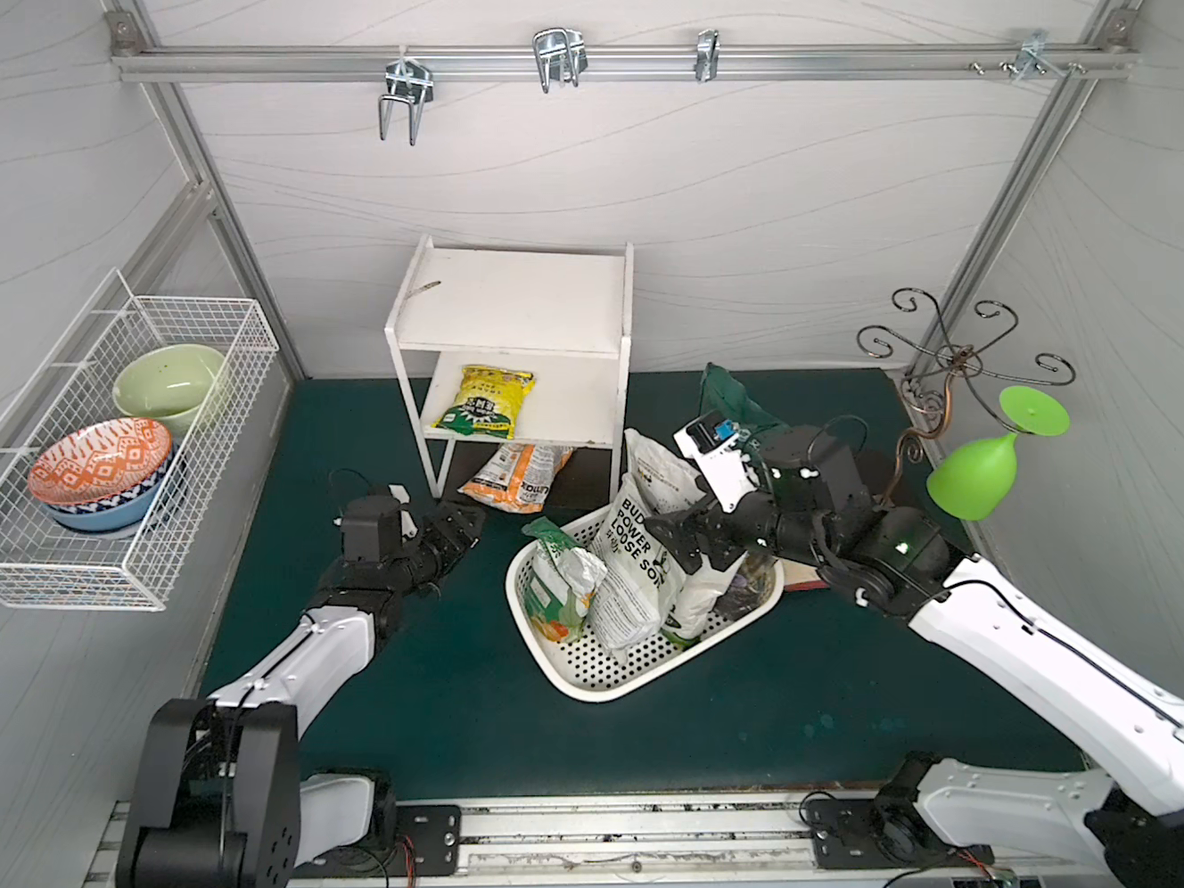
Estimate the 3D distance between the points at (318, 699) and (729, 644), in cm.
51.2
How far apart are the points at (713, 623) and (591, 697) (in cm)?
23.1
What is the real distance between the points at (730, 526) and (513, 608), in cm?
35.0
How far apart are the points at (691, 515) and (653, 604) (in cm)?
24.0
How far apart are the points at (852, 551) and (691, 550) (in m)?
0.160
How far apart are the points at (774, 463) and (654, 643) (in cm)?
45.9
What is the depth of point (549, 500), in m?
0.978
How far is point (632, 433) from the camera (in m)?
0.805
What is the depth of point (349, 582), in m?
0.698
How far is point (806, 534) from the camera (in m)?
0.564
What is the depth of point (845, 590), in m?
0.507
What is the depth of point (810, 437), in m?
0.548
